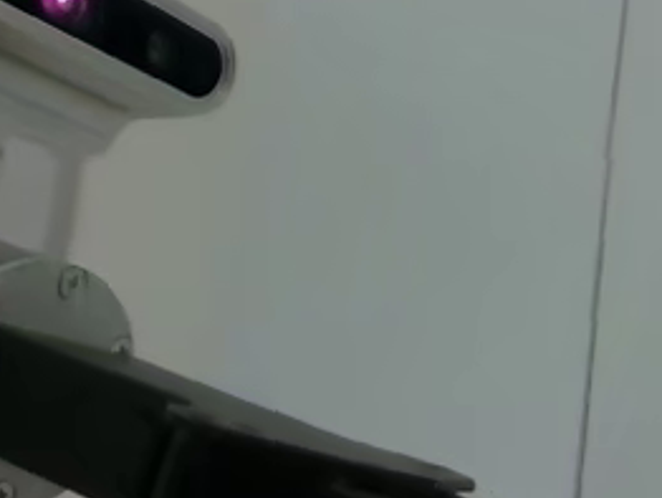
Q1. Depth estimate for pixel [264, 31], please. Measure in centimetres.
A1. That's 100.7cm.

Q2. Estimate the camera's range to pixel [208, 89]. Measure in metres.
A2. Looks like 0.401m.

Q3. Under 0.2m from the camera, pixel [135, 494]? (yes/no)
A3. No

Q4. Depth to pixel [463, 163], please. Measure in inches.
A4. 31.3in.

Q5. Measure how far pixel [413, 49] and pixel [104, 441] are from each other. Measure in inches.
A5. approx 22.6in

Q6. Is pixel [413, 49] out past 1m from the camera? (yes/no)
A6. No

